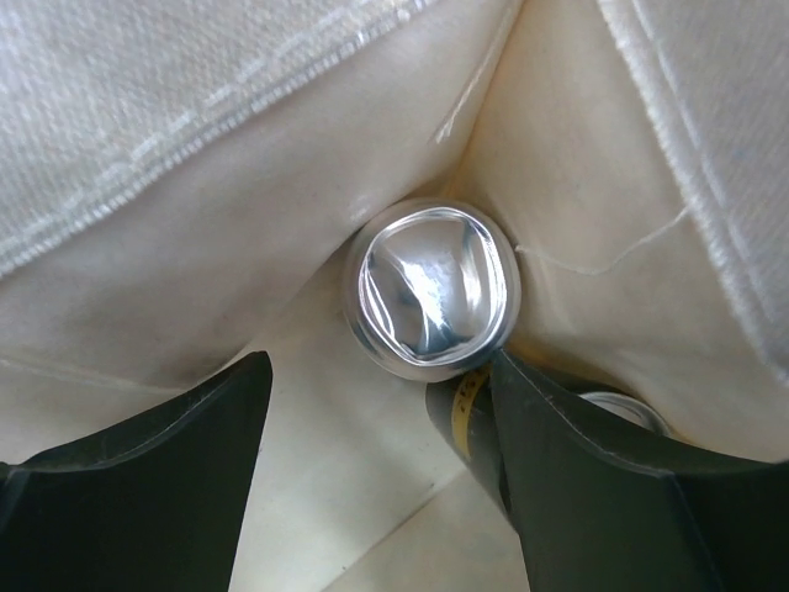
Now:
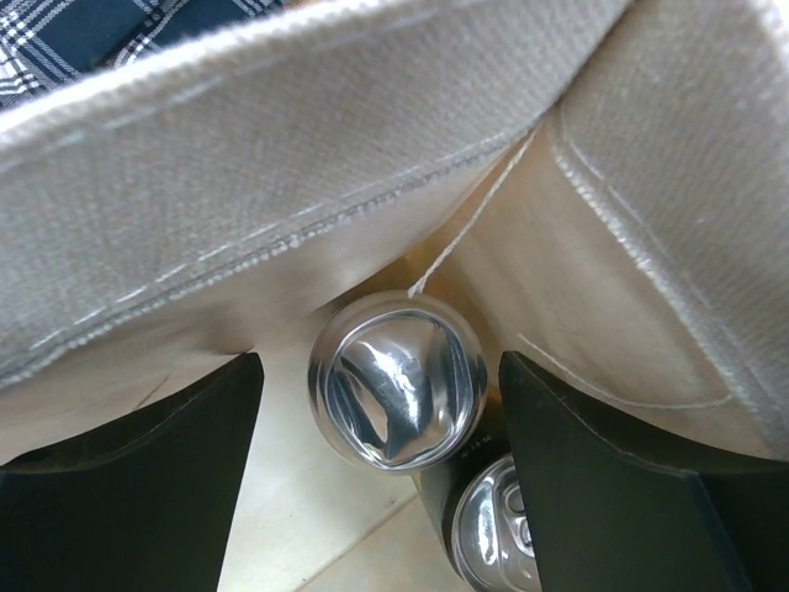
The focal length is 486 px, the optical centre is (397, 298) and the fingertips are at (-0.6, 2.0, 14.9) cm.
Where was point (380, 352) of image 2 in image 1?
[412, 248]
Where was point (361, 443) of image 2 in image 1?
[398, 343]
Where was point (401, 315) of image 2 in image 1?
[430, 215]
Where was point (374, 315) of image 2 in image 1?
[402, 215]
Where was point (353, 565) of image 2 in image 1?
[395, 548]
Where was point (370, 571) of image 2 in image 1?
[413, 552]
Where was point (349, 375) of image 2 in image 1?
[382, 274]
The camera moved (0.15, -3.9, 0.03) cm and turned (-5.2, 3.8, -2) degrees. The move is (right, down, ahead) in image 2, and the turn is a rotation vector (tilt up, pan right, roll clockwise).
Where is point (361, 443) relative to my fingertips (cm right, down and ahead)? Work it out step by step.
Match in image 1: (398, 343)
Lens distortion: small
Without the rotation = (398, 343) rotated by (5.2, -3.8, 2) degrees = (365, 298)
Shift in y = 298 - 443 = -145 px
Pixels from centre = 298 - 298 = 0 px
Depth = (focal length * move down - pixels from centre * move ahead) / shift = (486 * (-3.9) - 0 * 0.03) / (-145) = (-1895.4 - 0) / (-145) = -1895.4 / (-145) = 13.1 cm
Right of the camera = (x - centre x) * depth / focal length = (361 - 397) * 13.1 / 486 = -1.0 cm
Down from the camera = (y - centre y) * depth / focal length = (443 - 298) * 13.1 / 486 = 3.9 cm
Offset = (right, down, depth) - fingertips = (-1.0, 3.9, 13.1) - (-0.6, 2.0, 14.9) = (-0.4, 1.9, -1.8) cm
Would closing now pinch that exact spot? maybe
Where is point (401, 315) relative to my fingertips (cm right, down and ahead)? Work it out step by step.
Match in image 1: (430, 215)
Lens distortion: small
Without the rotation = (430, 215) rotated by (5.2, -3.8, 2) degrees = (402, 170)
Shift in y = 170 - 315 = -145 px
Pixels from centre = 170 - 298 = -128 px
Depth = (focal length * move down - pixels from centre * move ahead) / shift = (486 * (-3.9) - (-128) * 0.03) / (-145) = (-1895.4 - (-3.84)) / (-145) = -1891.56 / (-145) = 13.0 cm
Right of the camera = (x - centre x) * depth / focal length = (401 - 397) * 13.0 / 486 = 0.1 cm
Down from the camera = (y - centre y) * depth / focal length = (315 - 298) * 13.0 / 486 = 0.5 cm
Offset = (right, down, depth) - fingertips = (0.1, 0.5, 13.0) - (-0.6, 2.0, 14.9) = (0.7, -1.5, -1.9) cm
Would closing now pinch that exact spot? no
